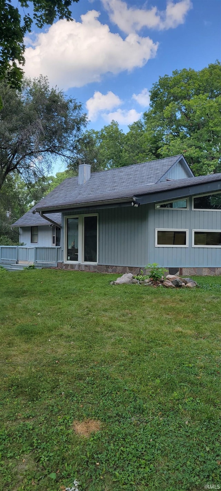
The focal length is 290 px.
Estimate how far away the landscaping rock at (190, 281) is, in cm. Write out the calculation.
Edges: (182, 281), (197, 284)
Real size ≈ 41.5 cm
Apparent size = sqrt((197 - 182)^2 + (284 - 281)^2) = 15 px
Depth = focal length * real size / apparent size = 290 * 41.5 / 15 = 802.3 cm
